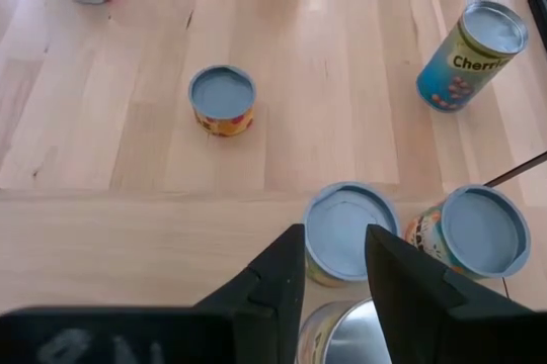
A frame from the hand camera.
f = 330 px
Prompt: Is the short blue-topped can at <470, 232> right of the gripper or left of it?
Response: right

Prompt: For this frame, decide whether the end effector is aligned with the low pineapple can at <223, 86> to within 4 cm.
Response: no

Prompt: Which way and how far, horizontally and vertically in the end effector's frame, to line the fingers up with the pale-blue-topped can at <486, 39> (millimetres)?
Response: right by 160 mm; up by 73 mm

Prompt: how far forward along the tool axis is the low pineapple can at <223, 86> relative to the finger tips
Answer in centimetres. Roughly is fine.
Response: roughly 24 cm

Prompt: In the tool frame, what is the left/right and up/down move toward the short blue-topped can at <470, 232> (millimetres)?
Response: right by 103 mm; down by 55 mm

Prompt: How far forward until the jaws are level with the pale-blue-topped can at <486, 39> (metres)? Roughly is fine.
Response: roughly 0.24 m

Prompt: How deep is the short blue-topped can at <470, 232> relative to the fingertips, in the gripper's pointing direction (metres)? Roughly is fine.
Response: roughly 0.10 m

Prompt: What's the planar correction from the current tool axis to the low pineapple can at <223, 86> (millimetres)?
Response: left by 90 mm; up by 30 mm

